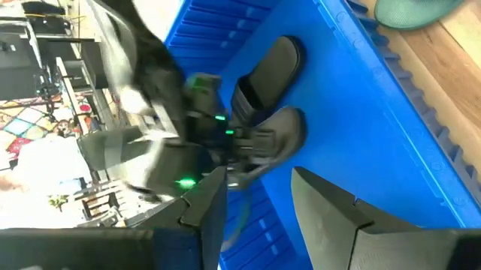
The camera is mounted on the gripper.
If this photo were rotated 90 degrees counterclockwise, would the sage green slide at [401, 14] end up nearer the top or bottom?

Top.

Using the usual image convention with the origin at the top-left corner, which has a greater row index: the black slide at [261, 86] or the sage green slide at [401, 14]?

The black slide.

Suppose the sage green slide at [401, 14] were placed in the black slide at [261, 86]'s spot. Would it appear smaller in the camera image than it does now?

Yes.

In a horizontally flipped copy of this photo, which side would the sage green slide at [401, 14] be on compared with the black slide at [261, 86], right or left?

Left.

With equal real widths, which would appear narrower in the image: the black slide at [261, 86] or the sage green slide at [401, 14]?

The black slide.

